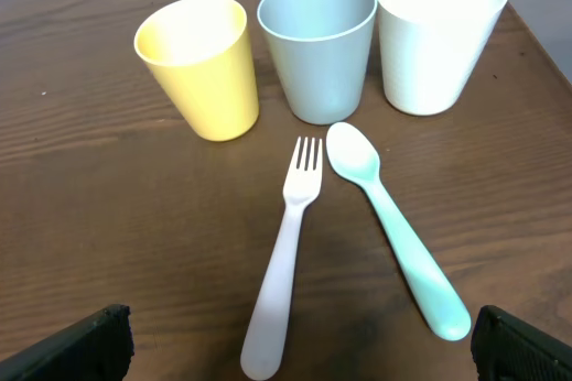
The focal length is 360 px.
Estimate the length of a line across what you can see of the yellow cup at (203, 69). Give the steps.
Physical size ≈ 6.4 cm
Endpoints: (155, 77), (251, 63)
Apparent size = √((251 - 155)² + (77 - 63)²) = 97 px
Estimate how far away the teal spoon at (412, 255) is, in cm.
23.9
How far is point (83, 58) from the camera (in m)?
0.382
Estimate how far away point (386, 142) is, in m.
0.266
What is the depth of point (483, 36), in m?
0.216
